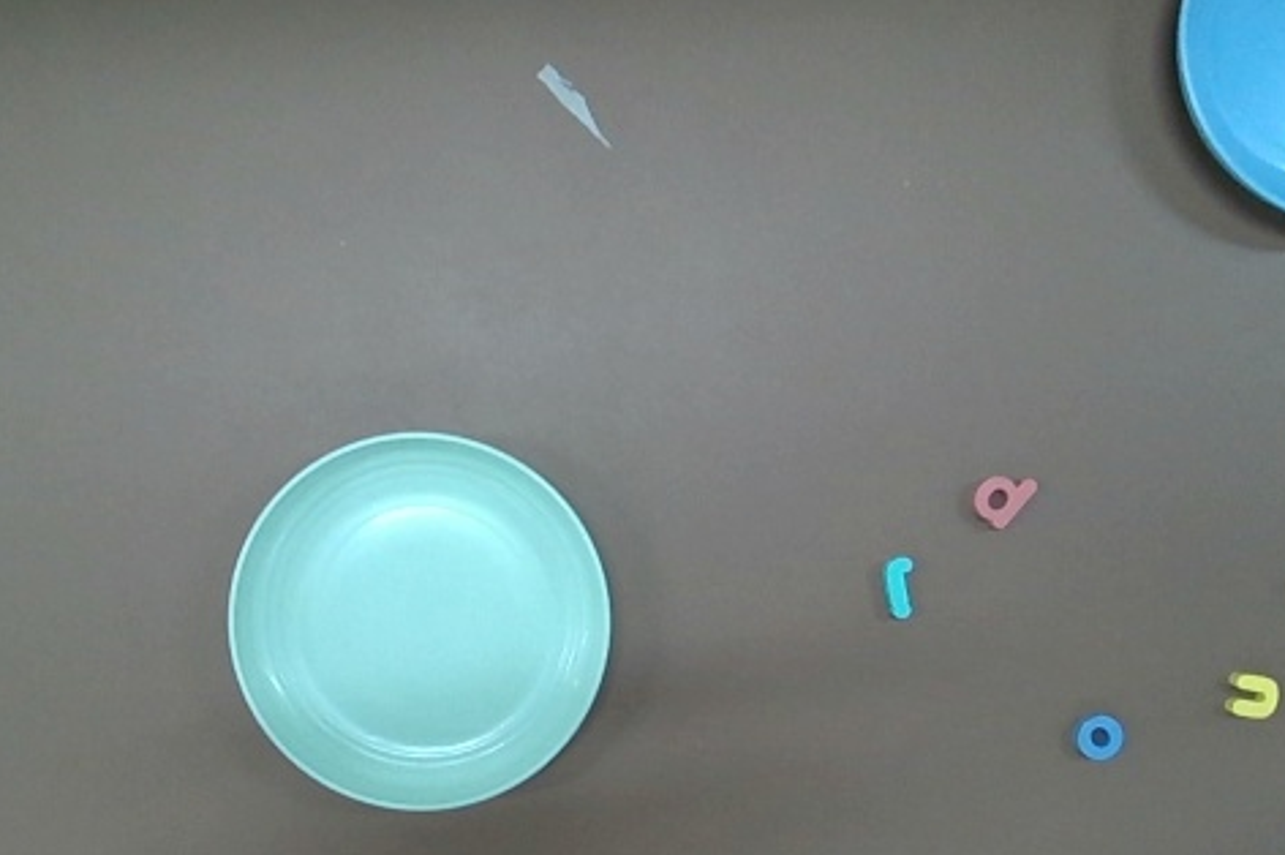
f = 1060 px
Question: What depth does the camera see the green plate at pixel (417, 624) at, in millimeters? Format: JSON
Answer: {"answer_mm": 565}

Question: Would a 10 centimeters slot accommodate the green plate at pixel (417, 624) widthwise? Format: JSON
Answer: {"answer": false}

